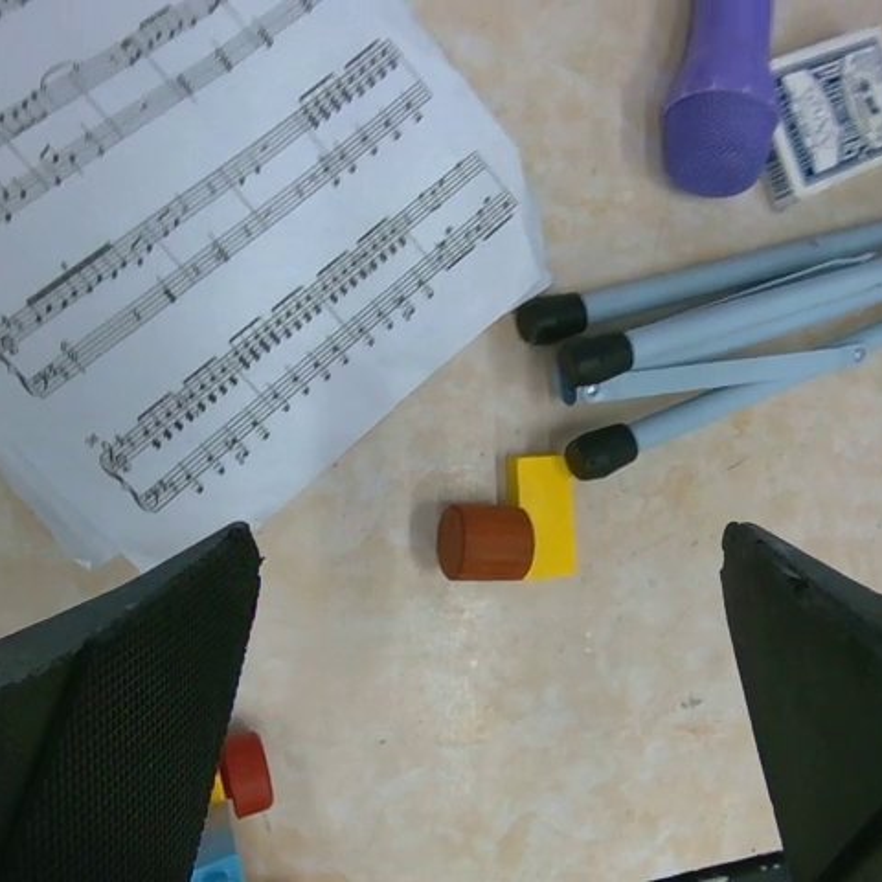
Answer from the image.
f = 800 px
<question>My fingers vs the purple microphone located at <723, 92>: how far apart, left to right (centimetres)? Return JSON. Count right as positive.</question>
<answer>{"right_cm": 9.5}</answer>
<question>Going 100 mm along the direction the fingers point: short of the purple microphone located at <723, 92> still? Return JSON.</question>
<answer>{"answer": true}</answer>
